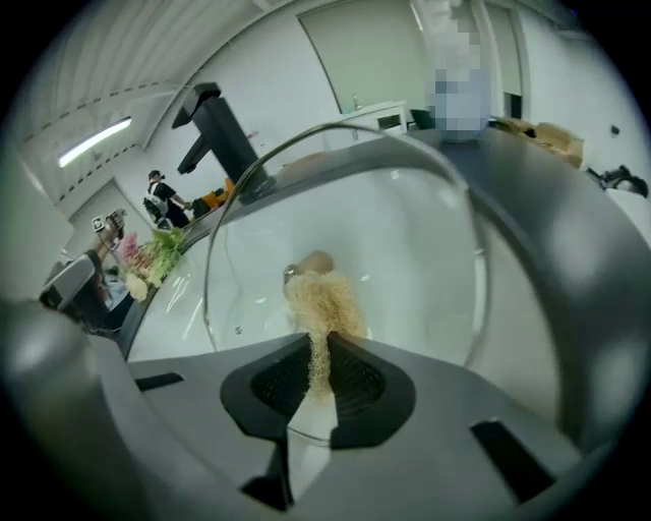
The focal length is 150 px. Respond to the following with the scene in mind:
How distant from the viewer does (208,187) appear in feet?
8.938

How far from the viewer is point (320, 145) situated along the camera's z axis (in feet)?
6.830

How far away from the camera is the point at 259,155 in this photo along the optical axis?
6.581ft

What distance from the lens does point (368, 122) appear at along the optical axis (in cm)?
143.4

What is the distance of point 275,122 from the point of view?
1.829 metres

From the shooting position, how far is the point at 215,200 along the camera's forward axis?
2.797 metres

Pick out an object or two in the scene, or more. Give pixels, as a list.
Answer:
- glass (407,254)
- knob (313,264)
- scrubber (323,304)

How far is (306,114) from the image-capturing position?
1747mm

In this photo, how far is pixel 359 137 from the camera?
1591 millimetres
